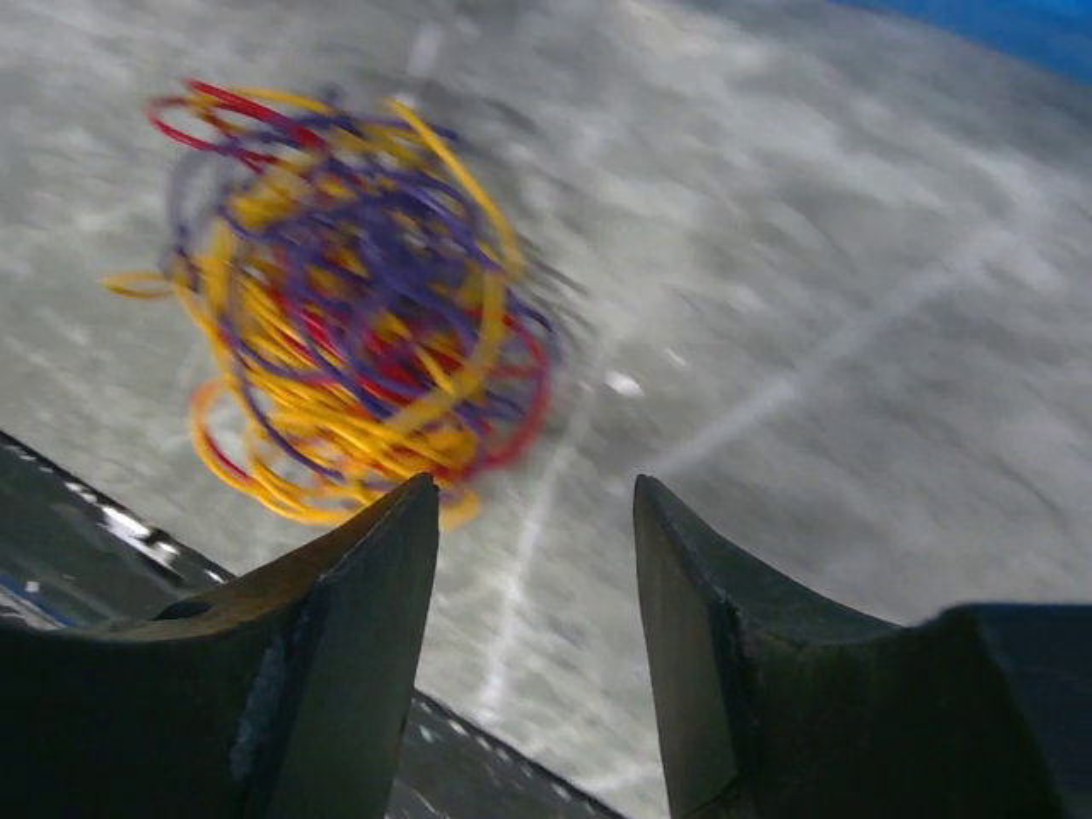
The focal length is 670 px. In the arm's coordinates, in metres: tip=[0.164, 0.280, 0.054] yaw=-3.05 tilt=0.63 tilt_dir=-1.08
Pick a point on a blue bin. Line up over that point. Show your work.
Blue bin: pixel (1048, 33)
Where the gripper would land: (582, 430)
Gap right in the image ≈ 0.097 m
Gap up in the image ≈ 0.095 m
Image right, in the arm's axes = (cos(yaw), sin(yaw)) = (cos(-3.05), sin(-3.05)) = (-0.996, -0.091)
Image up, in the arm's axes = (-sin(yaw), cos(yaw)) = (0.091, -0.996)
Move = gap right × image right + gap up × image up = 0.097 × (-0.996, -0.091) + 0.095 × (0.091, -0.996) = (-0.088, -0.103) m
Goal = tip + move = (0.164, 0.280) + (-0.088, -0.103) = (0.076, 0.177) m
Length of the move = √((-0.088)² + (-0.103)²) = 0.135 m
Lined up before the move (within 0.02 m)? 0.135 ≥ 0.02, so no
